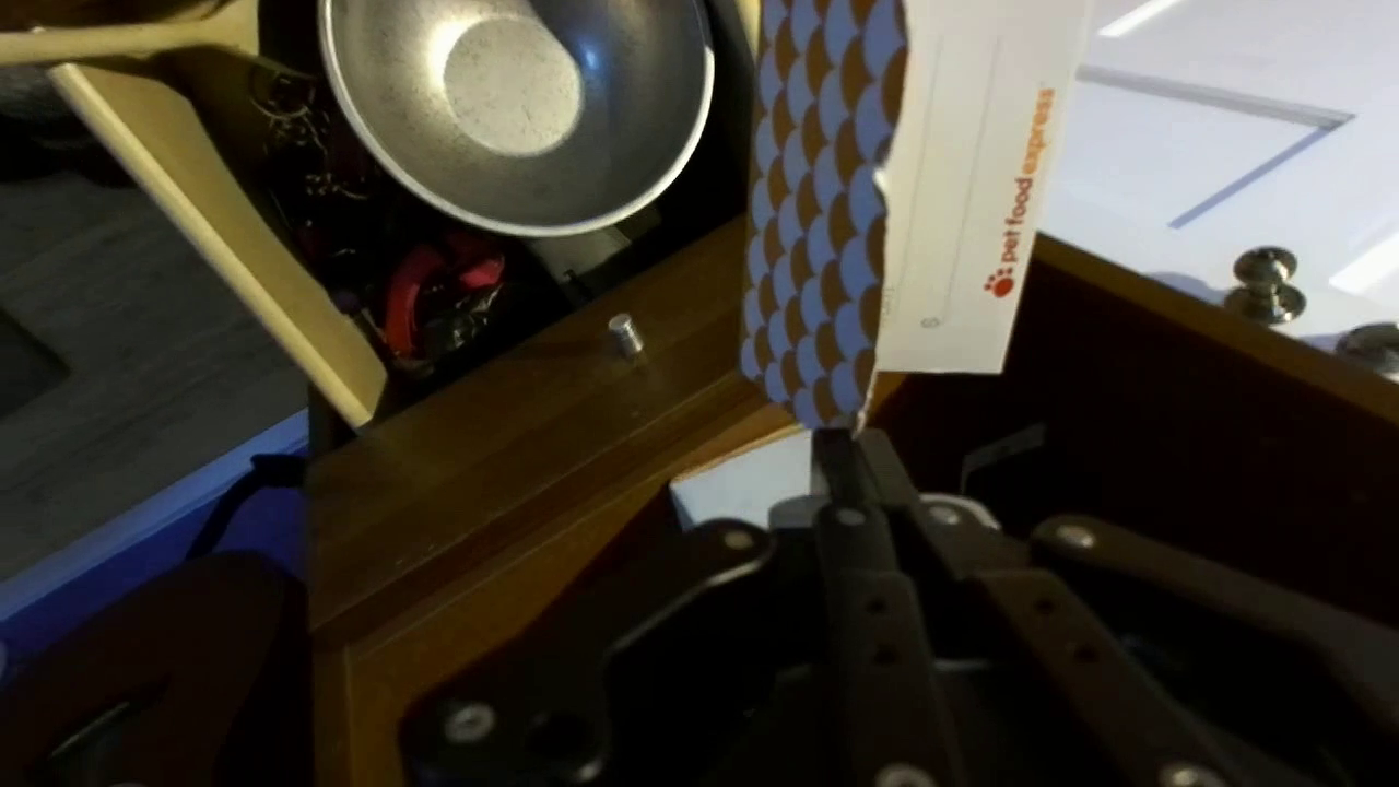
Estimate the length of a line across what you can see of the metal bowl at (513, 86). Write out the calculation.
True size ≈ 18.1 cm
Edges: (348, 118), (705, 118)
Apparent size = 705 - 348 = 357 px
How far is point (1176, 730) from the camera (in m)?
0.075
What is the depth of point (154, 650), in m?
0.744
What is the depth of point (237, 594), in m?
0.759
